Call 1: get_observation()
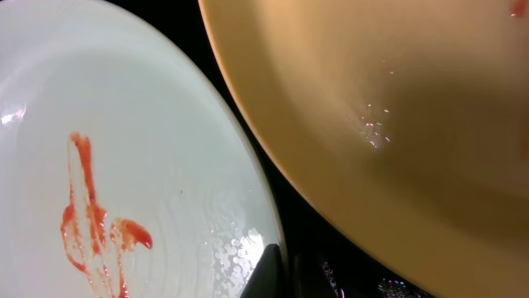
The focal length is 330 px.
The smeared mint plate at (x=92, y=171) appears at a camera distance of 0.131 m.
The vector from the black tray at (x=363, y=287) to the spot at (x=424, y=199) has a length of 0.035 m.
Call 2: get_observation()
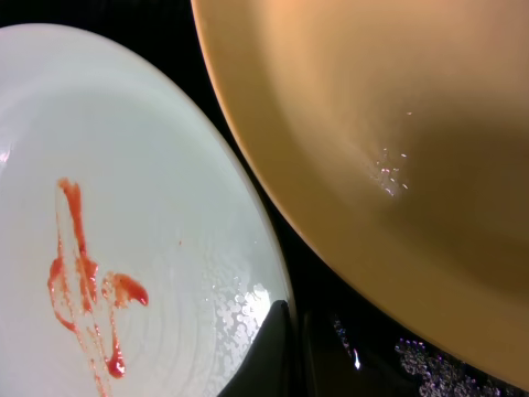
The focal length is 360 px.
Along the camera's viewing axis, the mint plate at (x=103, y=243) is 0.129 m out.
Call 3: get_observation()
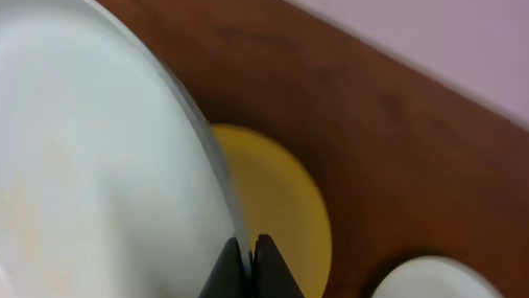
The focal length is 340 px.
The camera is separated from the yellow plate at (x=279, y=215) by 0.293 m.
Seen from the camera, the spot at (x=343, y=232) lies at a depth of 0.343 m.
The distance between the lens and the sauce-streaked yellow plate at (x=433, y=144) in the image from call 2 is 0.078 m.
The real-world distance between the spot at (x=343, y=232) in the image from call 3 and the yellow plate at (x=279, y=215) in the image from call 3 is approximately 0.086 m.
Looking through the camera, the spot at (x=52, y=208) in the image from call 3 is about 0.133 m away.
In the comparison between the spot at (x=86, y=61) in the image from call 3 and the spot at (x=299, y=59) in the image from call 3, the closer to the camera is the spot at (x=86, y=61) in the image from call 3.
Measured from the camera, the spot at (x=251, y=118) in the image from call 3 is 0.356 m away.
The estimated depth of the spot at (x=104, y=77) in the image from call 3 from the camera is 0.114 m.
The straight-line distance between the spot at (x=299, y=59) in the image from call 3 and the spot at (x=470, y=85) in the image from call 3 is 0.252 m.
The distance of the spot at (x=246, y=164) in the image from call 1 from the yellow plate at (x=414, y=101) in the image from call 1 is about 0.051 m.
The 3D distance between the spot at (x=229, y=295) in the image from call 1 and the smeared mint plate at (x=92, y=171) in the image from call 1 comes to 0.072 m.
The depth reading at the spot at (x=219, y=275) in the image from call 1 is 0.111 m.
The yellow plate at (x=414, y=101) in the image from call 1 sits 0.078 m from the camera.
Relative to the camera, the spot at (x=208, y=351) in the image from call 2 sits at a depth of 0.115 m.
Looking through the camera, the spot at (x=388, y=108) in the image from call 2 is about 0.081 m away.
